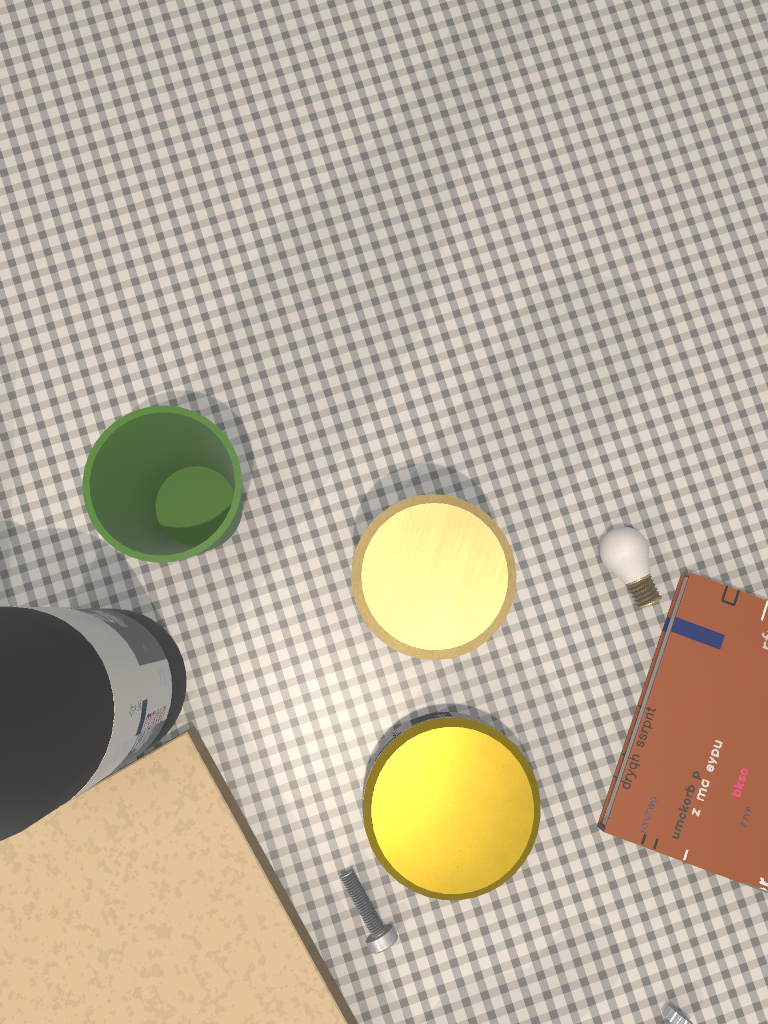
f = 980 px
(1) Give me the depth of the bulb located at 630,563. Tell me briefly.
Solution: 490 millimetres or so.
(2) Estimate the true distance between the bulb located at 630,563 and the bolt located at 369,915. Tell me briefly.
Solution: Around 216 millimetres, point to point.
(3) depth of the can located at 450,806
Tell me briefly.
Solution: Approximately 463 millimetres.
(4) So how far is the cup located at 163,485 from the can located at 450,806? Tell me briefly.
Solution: roughly 215 millimetres
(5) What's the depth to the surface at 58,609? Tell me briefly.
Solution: Estimated at 382 millimetres.
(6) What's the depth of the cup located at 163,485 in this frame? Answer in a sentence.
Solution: The camera is 506 millimetres from the cup located at 163,485.
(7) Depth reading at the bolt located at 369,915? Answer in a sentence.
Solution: The bolt located at 369,915 sits about 481 millimetres away.
